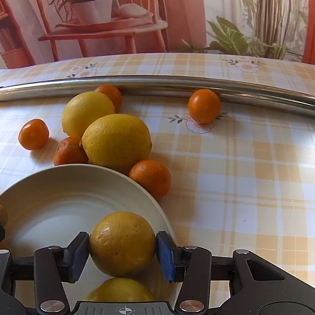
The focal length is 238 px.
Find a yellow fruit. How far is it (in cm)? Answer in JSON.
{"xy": [122, 244], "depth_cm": 12.5}
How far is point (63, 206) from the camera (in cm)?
21.8
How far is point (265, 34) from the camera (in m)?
0.448
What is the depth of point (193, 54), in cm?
35.1
